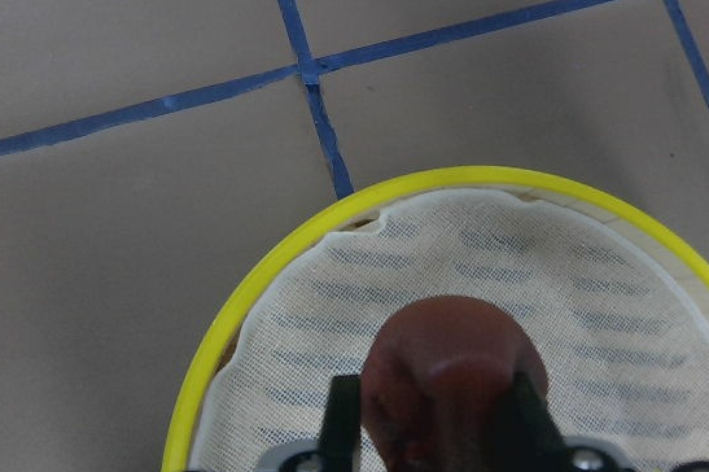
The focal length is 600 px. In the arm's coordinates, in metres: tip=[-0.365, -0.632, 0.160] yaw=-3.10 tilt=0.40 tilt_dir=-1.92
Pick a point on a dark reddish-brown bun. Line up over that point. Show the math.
Dark reddish-brown bun: at (453, 403)
Where the gripper would land: (429, 413)
Offset right in the image ≈ 0.001 m
Offset up in the image ≈ 0.004 m
Image right, in the arm's axes = (cos(yaw), sin(yaw)) = (cos(-3.10), sin(-3.10)) = (-0.999, -0.042)
Image up, in the arm's axes = (-sin(yaw), cos(yaw)) = (0.042, -0.999)
Move = offset right × image right + offset up × image up = 0.001 × (-0.999, -0.042) + 0.004 × (0.042, -0.999) = (-0.001, -0.004) m
New position = tip + move = (-0.365, -0.632) + (-0.001, -0.004) = (-0.366, -0.636) m
Distance to move = √((-0.001)² + (-0.004)²) = 0.004 m
Lined up already (within 0.02 m)? 0.004 < 0.02, so yes
